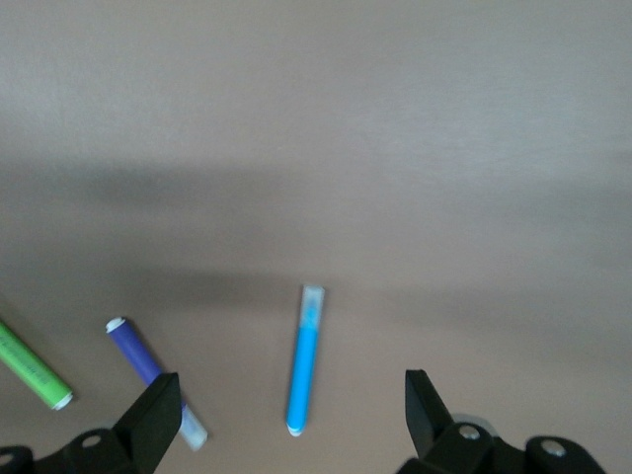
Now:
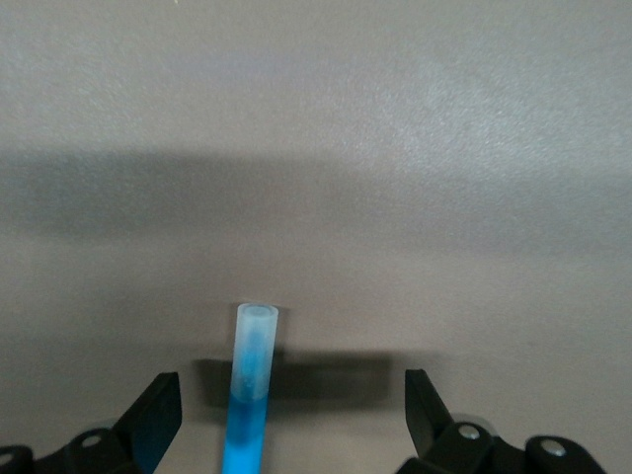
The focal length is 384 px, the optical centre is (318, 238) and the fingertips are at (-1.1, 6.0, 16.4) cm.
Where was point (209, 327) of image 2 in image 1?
[287, 297]
